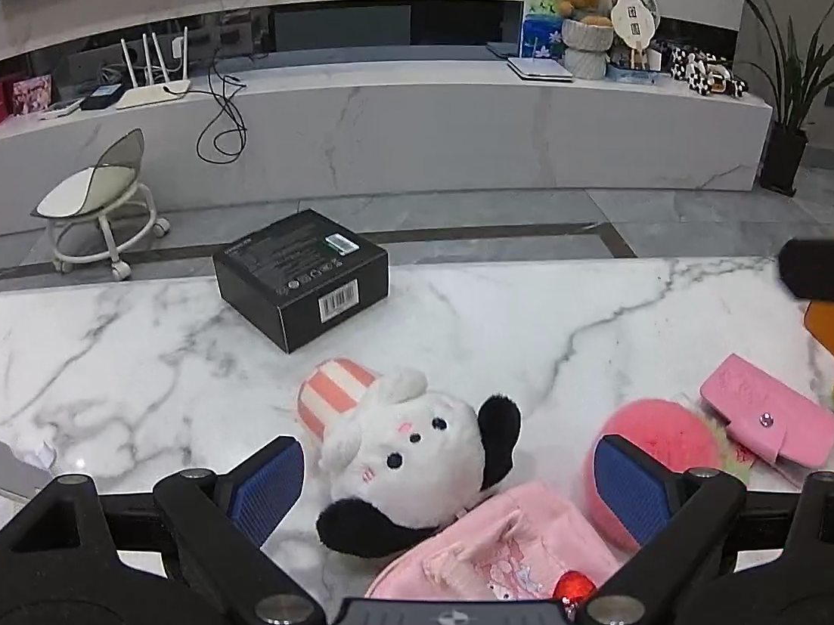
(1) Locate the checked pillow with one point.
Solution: Not found
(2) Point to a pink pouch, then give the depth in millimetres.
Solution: (495, 552), 245mm
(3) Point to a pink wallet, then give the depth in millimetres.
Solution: (771, 419), 326mm
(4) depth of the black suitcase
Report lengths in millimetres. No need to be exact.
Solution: Not in view
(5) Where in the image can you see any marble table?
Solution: (110, 366)
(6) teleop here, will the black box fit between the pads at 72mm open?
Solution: No
